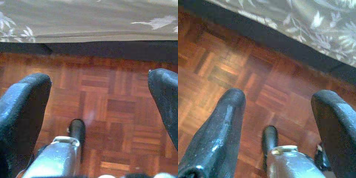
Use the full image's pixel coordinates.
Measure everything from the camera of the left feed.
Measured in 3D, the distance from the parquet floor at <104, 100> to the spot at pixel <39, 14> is 16.6 inches.
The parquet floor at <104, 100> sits 26.4 inches from the camera.
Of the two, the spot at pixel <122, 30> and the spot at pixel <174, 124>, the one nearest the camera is the spot at pixel <174, 124>.
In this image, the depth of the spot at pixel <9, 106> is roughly 2.5 inches.
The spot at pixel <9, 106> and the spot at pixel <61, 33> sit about 16.6 inches from each other.
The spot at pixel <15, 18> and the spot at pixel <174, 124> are 17.9 inches apart.
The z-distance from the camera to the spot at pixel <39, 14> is 14.7 inches.
